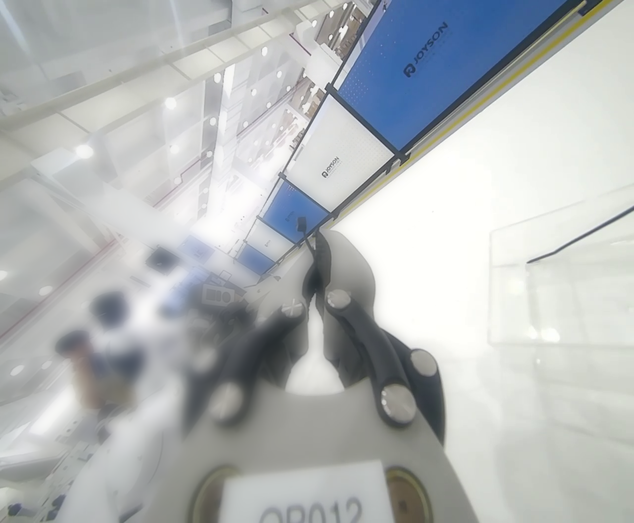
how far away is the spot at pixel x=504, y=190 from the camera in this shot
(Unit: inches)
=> Around 9.7 inches.
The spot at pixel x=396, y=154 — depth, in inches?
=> Somewhere near 92.2 inches.
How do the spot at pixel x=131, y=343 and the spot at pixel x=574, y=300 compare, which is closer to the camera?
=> The spot at pixel x=574, y=300 is nearer.
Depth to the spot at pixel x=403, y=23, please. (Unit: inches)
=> Estimated at 64.6 inches.
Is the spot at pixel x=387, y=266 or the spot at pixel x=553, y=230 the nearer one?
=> The spot at pixel x=553, y=230, it seems.
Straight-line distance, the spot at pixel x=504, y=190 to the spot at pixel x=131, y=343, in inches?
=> Close to 72.5 inches.
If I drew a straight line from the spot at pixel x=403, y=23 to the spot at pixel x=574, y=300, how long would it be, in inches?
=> Estimated: 91.0 inches.
